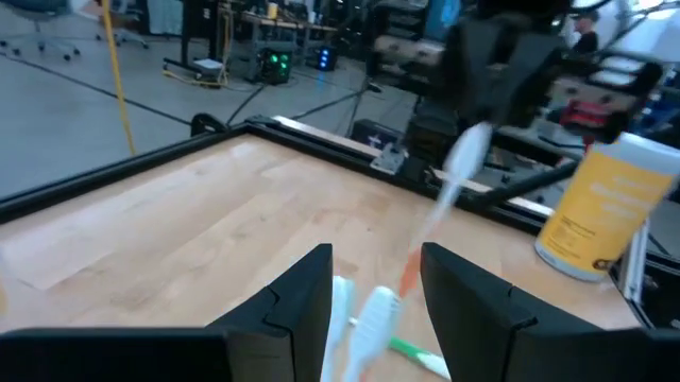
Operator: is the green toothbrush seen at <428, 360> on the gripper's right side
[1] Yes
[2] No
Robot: 1
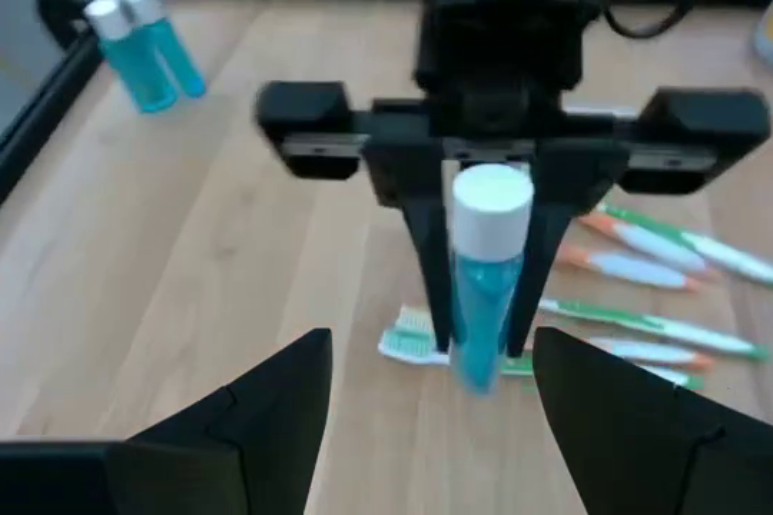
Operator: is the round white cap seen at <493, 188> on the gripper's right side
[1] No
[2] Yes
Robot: 2
